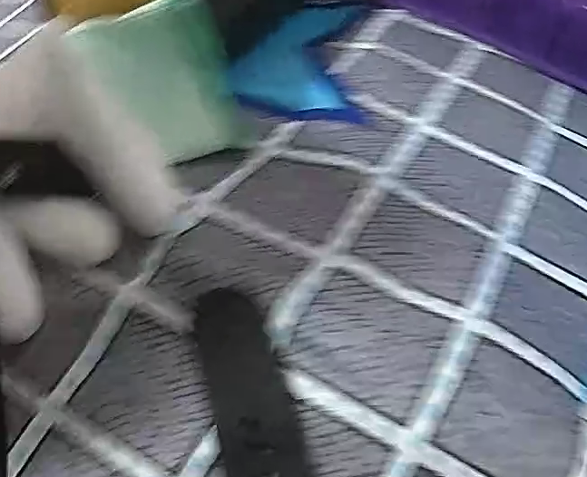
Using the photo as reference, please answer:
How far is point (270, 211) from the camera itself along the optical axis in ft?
0.564

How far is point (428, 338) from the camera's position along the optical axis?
142mm

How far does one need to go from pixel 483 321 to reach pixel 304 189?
6.9 centimetres

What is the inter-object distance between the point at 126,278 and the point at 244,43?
12.5cm

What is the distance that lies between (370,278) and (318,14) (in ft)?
0.537

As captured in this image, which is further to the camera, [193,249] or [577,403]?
[193,249]

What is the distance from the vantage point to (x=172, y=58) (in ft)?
0.598

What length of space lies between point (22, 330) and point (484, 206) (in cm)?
14.6

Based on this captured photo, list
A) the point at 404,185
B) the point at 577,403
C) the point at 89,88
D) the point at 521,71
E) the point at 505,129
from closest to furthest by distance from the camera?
the point at 577,403 < the point at 89,88 < the point at 404,185 < the point at 505,129 < the point at 521,71

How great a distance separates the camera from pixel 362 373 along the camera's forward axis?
5.36 inches

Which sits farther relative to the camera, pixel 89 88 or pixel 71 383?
pixel 89 88

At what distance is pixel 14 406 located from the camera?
13.2cm

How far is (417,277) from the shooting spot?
15.6 cm

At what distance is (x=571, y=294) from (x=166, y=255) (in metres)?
0.123

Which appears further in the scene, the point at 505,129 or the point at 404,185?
the point at 505,129

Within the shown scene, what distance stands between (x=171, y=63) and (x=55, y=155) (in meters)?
0.052

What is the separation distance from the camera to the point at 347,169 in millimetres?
186

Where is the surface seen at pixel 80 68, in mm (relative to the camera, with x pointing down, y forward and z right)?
(-56, 159, -63)

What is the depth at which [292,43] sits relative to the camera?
0.243 m

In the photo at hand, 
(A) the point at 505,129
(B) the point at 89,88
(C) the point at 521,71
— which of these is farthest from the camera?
(C) the point at 521,71

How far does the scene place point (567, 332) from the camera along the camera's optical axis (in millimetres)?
147

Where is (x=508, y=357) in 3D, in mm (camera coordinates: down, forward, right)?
(29, 139, 58)

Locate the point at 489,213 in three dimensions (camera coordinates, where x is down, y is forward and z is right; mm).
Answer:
(-11, 177, 64)
